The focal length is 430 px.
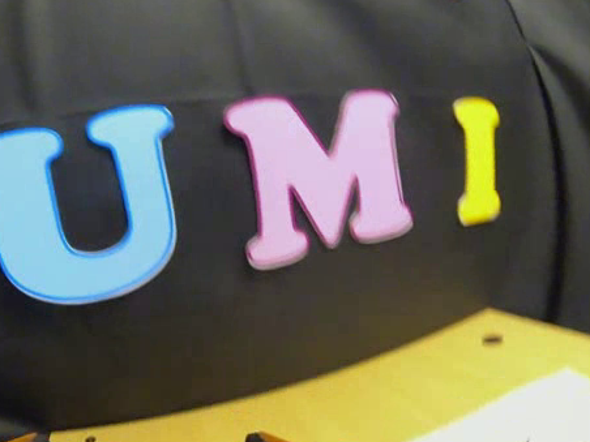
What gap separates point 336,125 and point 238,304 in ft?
1.279

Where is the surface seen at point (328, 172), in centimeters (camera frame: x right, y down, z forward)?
(6.1, -9.4, 72.7)

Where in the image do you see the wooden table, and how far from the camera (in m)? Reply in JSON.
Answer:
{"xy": [437, 385], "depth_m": 0.763}

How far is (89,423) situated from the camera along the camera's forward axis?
2.090 ft

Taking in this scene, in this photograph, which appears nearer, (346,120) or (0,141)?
(0,141)

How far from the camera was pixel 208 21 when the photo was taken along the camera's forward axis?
581 millimetres

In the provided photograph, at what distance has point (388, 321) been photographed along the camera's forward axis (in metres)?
0.876

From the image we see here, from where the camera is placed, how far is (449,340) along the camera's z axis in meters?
0.968

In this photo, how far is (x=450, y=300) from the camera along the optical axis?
37.75 inches

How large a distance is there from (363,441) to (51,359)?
0.554 metres

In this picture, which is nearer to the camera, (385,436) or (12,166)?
(12,166)

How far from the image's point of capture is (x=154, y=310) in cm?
63.7

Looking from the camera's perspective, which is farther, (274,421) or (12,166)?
(274,421)

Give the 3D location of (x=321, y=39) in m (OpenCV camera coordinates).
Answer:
(0.071, -0.355, 0.676)

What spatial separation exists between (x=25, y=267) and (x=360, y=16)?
0.776 m

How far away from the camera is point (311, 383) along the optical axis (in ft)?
2.754

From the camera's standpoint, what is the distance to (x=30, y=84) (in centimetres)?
46.8

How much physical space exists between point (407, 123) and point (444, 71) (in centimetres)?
19.3
